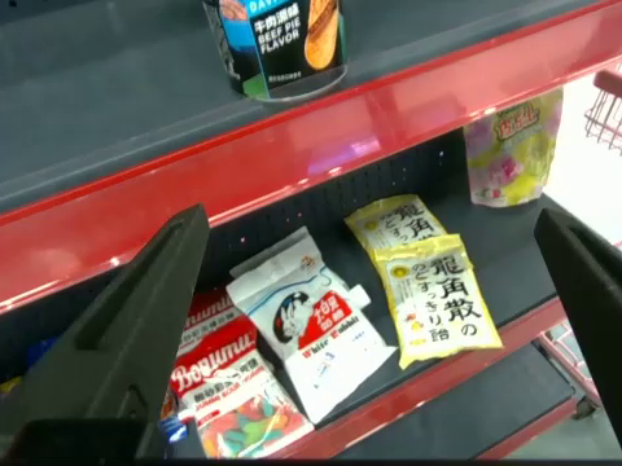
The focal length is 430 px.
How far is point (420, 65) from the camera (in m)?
0.229
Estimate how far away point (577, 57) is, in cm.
26.4
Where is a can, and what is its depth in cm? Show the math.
Pixel: (279, 36)
Endpoints: (219, 50), (345, 50)
Size in the image = 345 − 219 = 126 px
Physical size ≈ 6.2 cm
Distance from the camera = focal length × physical size ÷ size in the image = 430 × 6.2 ÷ 126 = 21.2 cm
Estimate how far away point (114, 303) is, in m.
0.090
